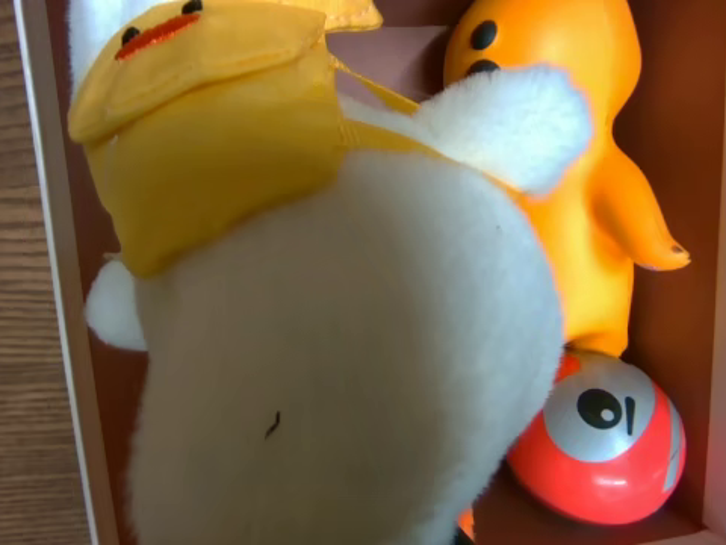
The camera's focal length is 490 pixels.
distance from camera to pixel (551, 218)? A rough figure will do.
~16 centimetres.
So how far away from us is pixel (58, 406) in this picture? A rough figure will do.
~20 centimetres.
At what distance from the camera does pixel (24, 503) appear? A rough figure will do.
~21 centimetres.
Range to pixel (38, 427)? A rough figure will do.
~20 centimetres.
